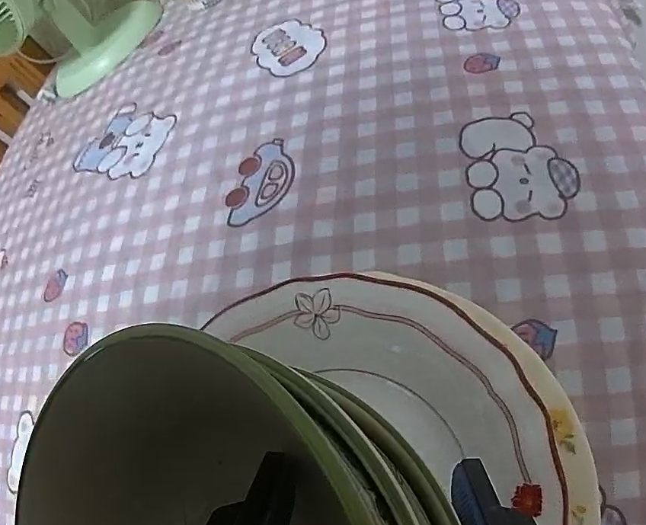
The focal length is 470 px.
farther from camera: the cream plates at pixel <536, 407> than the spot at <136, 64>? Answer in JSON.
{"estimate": false}

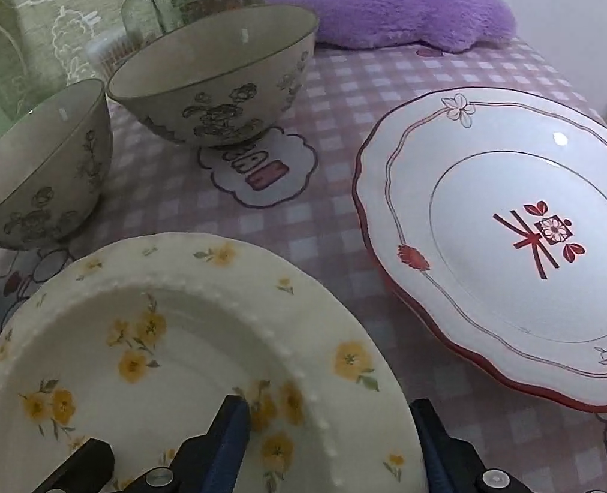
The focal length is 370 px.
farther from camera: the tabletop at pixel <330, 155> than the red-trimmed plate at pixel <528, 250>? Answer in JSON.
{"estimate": true}

